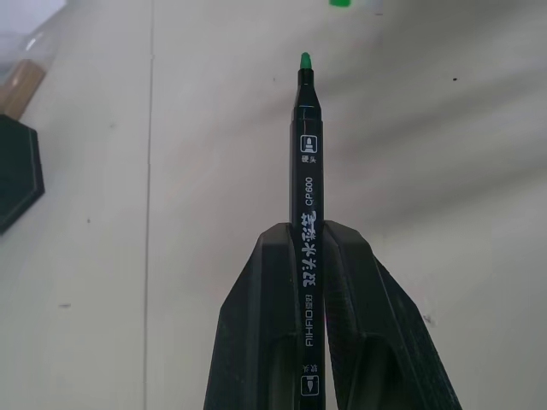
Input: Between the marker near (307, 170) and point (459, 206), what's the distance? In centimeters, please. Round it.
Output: 10 centimetres
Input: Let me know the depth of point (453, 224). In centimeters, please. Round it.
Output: 15 centimetres
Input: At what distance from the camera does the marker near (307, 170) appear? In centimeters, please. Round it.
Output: 10 centimetres
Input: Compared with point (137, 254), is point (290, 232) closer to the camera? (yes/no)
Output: Yes
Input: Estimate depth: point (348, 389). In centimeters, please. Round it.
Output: 7 centimetres
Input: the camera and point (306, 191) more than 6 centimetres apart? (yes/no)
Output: Yes
